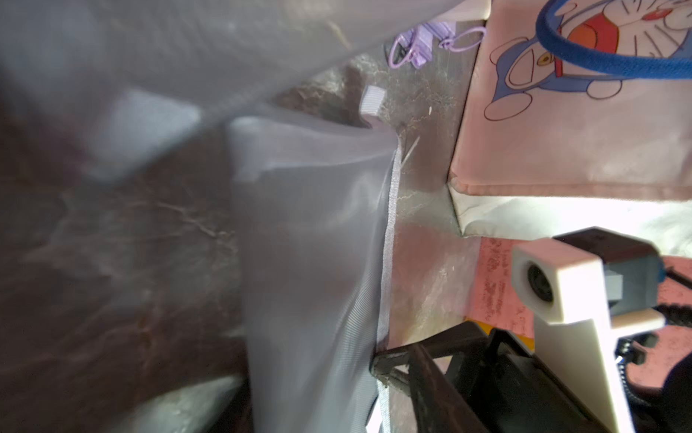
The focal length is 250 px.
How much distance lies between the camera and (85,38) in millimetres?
46

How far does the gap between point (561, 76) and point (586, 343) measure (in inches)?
10.44

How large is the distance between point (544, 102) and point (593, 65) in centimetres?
5.1

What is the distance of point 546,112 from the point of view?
0.849 ft

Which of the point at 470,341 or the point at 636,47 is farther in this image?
the point at 636,47

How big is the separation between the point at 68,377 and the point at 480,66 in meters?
0.419

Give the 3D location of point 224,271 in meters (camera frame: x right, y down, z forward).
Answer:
(-0.037, 0.015, 0.075)

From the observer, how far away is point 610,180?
217 mm

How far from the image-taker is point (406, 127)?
0.570ft

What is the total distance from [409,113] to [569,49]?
178 mm

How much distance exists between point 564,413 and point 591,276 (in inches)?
2.68

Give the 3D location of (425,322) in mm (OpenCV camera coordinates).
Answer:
(86, 109, 273)

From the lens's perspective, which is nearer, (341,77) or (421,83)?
(341,77)

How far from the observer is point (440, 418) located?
0.206 ft

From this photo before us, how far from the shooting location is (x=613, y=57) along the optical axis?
0.666 feet

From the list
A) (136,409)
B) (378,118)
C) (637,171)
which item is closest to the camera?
(136,409)

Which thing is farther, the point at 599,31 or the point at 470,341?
the point at 599,31

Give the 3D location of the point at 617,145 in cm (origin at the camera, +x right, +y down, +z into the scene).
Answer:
(23.8, -5.8, 21.9)

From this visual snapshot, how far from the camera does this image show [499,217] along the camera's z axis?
34.4 centimetres

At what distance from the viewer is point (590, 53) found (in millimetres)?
211

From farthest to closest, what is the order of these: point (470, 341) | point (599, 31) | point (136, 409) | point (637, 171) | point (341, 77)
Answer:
point (599, 31) → point (637, 171) → point (470, 341) → point (341, 77) → point (136, 409)

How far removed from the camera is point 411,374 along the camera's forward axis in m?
0.086

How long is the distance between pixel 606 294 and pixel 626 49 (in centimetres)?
26.1
